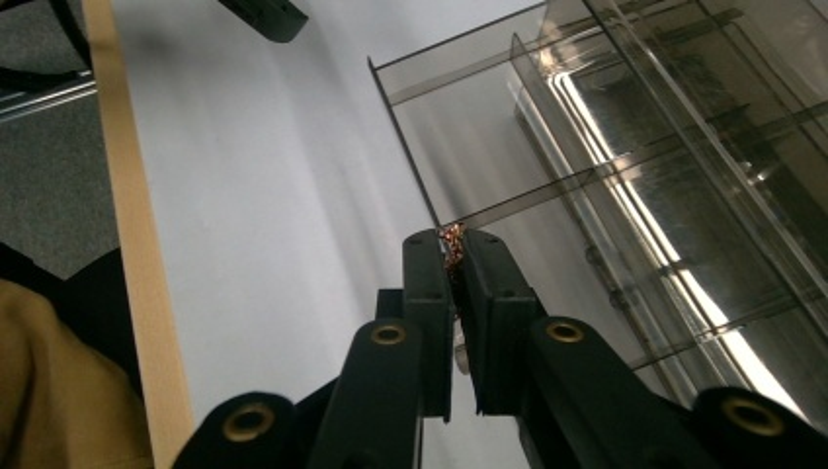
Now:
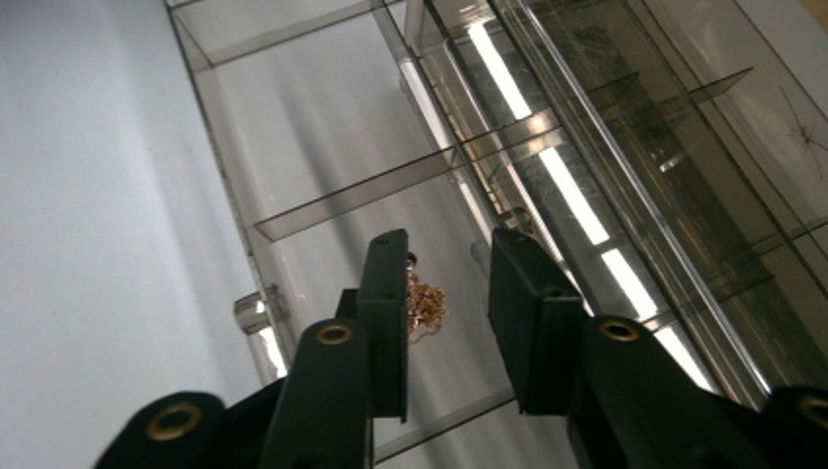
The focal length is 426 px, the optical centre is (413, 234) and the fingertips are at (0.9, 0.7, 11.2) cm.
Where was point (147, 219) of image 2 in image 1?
[313, 227]
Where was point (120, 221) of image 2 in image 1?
[293, 228]
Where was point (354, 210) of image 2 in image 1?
[482, 227]
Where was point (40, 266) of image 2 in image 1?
[236, 262]
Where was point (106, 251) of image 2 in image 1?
[284, 251]
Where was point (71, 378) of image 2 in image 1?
[261, 350]
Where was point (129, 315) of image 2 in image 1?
[303, 302]
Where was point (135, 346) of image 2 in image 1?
[308, 327]
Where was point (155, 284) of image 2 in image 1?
[322, 278]
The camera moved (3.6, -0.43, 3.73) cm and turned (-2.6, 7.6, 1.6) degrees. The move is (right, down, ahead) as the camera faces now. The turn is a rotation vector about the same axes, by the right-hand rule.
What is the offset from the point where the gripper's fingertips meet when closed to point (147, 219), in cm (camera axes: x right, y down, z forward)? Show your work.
Match in image 1: (313, 227)
Lens distortion: small
With the camera's turn undone = (313, 227) rotated by (2.6, -7.6, -1.6) degrees = (250, 211)
Disparity in x = 250 - 147 = 103 px
Pixels from centre = 250 - 413 = -163 px
Depth = (focal length * move right - pixels from centre * move ahead) / disparity = (426 * 3.6 - (-163) * 3.73) / 103 = (1533.6 - (-607.99)) / 103 = 2141.59 / 103 = 20.8 cm
Right of the camera = (x - centre x) * depth / focal length = (147 - 413) * 20.8 / 426 = -13.0 cm
Down from the camera = (y - centre y) * depth / focal length = (219 - 234) * 20.8 / 426 = -0.7 cm
From the fingertips = (right, down, depth) - fingertips = (-13.0, -0.7, 20.8) - (0.9, 0.7, 11.2) = (-13.9, -1.4, 9.6) cm
Is that point where the fingertips would close? no
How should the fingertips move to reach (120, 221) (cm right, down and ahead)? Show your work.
Match in image 1: (293, 228)
Lens distortion: small
With the camera's turn undone = (293, 228) rotated by (2.6, -7.6, -1.6) degrees = (229, 212)
Disparity in x = 229 - 120 = 109 px
Pixels from centre = 229 - 413 = -184 px
Depth = (focal length * move right - pixels from centre * move ahead) / disparity = (426 * 3.6 - (-184) * 3.73) / 109 = (1533.6 - (-686.32)) / 109 = 2219.92 / 109 = 20.4 cm
Right of the camera ~ -14.2 cm
Down from the camera ~ -0.6 cm
From the fingertips = (right, down, depth) - fingertips = (-14.2, -0.6, 20.4) - (0.9, 0.7, 11.2) = (-15.1, -1.3, 9.2) cm
Is that point where the fingertips would close? no
